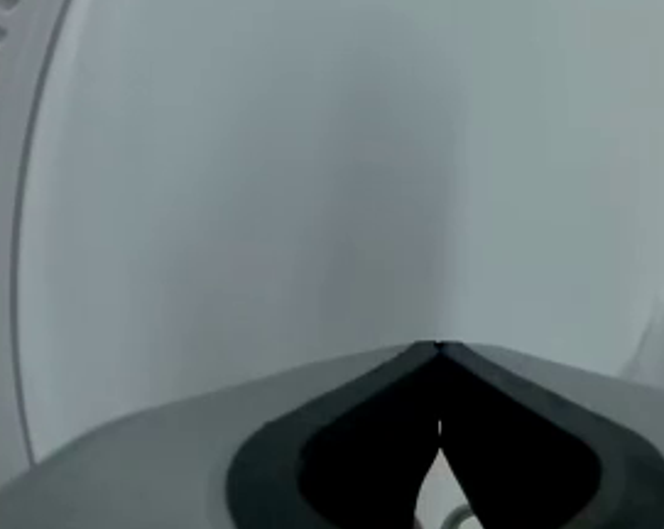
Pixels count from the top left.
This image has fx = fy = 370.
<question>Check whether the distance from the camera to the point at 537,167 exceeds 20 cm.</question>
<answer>Yes.</answer>
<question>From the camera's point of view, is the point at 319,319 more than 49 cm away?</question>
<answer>No.</answer>
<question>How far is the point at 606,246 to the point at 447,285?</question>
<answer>Approximately 26.3 cm.</answer>
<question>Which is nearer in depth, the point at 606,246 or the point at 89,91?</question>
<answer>The point at 89,91.</answer>
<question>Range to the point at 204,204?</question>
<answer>Approximately 21.0 cm.</answer>
